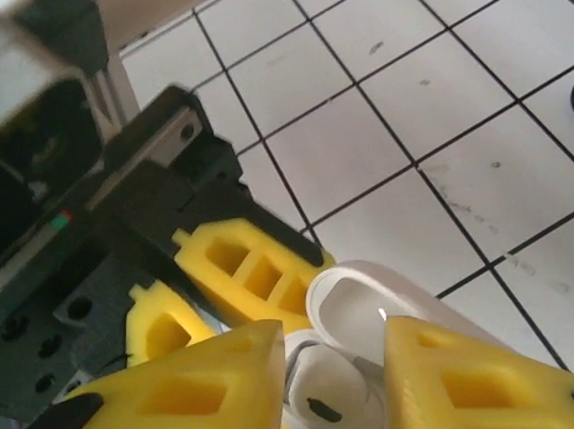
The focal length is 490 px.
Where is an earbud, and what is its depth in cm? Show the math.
Pixel: (331, 398)
Endpoints: (306, 425), (359, 371)
Apparent size = √((359 - 306)² + (425 - 371)²) = 76 px
Actual size ≈ 1.6 cm
Distance = focal length · actual size / apparent size = 490 · 1.6 / 76 = 10.3 cm
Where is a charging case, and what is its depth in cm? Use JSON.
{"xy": [351, 300], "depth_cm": 10.8}
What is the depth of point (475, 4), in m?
0.454
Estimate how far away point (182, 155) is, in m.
0.157
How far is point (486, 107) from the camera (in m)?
0.404
